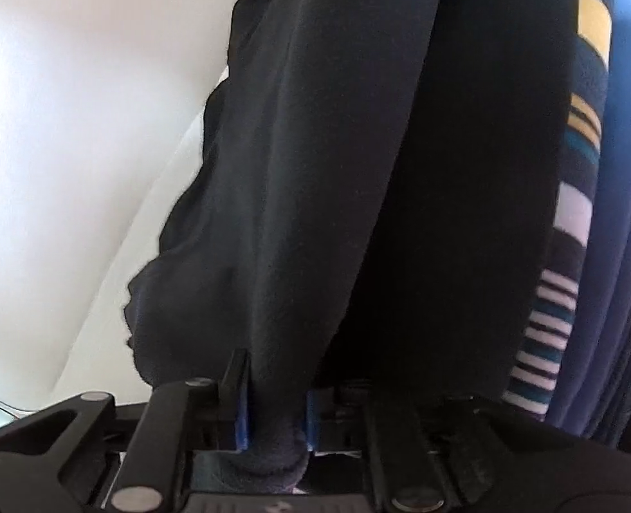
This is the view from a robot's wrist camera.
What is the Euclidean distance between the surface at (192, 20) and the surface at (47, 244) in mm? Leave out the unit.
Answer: 512
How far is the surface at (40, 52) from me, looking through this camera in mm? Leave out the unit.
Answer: 590
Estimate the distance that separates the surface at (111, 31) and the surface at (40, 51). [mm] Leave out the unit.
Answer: 117
